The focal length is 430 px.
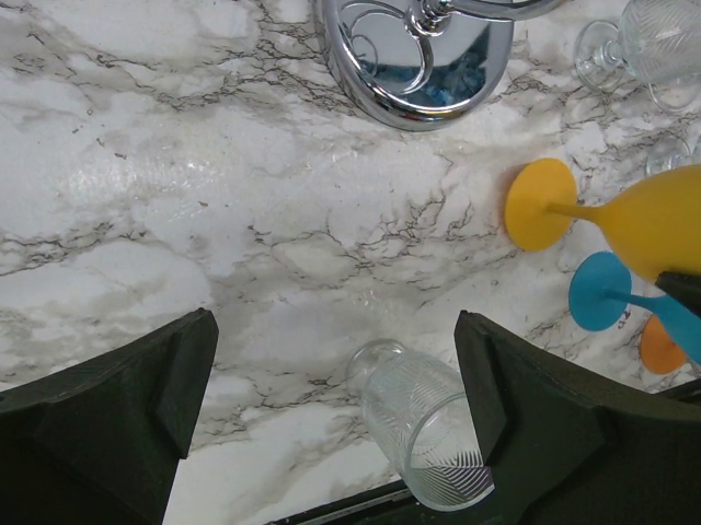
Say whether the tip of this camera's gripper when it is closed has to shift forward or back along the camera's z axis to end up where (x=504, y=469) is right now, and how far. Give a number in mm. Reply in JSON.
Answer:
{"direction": "back", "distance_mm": 42}

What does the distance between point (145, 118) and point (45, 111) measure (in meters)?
0.051

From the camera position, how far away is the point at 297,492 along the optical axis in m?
0.323

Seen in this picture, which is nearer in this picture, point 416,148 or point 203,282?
point 203,282

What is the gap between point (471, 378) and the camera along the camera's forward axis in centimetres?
13.7

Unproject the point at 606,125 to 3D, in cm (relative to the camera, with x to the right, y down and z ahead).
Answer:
(22.1, -12.5, 37.2)

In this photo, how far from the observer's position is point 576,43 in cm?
35.1

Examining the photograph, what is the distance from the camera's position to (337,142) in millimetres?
297

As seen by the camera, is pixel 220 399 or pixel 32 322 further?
pixel 220 399

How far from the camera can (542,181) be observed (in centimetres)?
34.4

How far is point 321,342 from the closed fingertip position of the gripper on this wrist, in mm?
169

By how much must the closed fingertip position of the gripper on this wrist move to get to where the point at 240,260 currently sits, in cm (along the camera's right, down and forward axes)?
(-6.9, -2.4, 13.7)

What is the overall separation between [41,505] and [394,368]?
214 millimetres

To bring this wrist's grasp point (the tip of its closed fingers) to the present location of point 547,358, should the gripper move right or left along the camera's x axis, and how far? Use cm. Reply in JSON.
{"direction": "right", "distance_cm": 5.1}

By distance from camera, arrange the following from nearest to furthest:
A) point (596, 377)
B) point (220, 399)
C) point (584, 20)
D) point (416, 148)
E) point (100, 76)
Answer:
point (596, 377) → point (100, 76) → point (220, 399) → point (416, 148) → point (584, 20)

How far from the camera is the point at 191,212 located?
272 mm

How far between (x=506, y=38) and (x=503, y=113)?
53mm

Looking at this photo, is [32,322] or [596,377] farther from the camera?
[32,322]

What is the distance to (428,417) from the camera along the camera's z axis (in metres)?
0.215

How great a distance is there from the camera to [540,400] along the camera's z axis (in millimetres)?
87

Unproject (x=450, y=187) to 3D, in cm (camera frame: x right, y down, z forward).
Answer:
(7.4, -6.2, 33.0)

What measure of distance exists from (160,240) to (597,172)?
0.359m

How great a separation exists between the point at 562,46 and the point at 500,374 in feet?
1.122

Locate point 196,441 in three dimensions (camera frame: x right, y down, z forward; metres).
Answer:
(-0.108, 0.119, 0.293)

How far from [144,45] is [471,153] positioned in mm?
234

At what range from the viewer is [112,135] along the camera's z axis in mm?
252

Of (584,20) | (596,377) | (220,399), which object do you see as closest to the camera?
(596,377)
